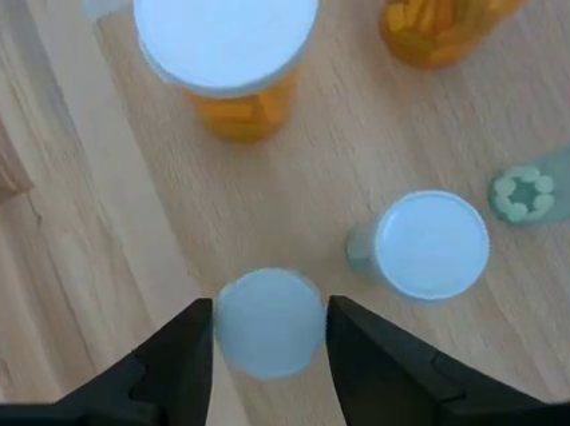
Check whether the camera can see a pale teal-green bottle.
Yes.
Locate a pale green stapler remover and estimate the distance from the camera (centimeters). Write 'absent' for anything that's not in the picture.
absent
